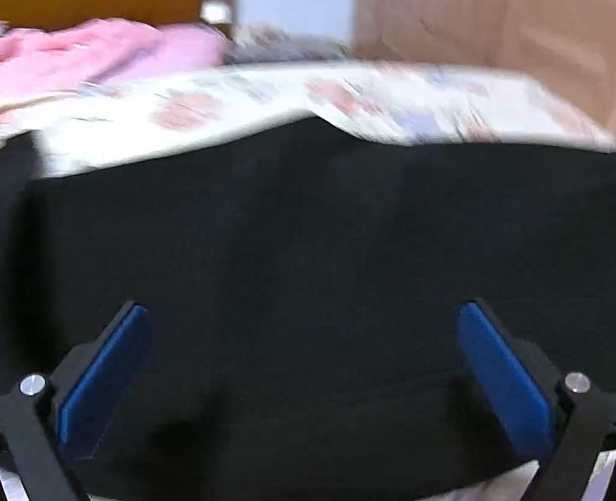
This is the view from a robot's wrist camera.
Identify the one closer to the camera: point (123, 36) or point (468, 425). point (468, 425)
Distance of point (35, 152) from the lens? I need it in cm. 32.6
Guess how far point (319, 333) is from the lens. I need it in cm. 19.8
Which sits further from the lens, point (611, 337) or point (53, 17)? point (53, 17)
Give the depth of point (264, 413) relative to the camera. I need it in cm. 16.6
